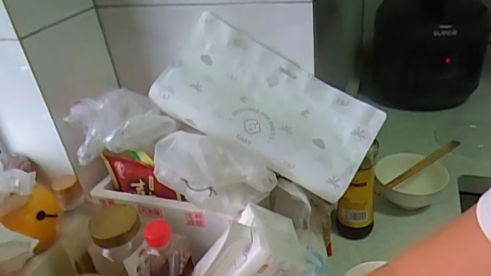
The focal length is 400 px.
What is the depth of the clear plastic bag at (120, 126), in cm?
59.2
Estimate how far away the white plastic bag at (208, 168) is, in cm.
55.8
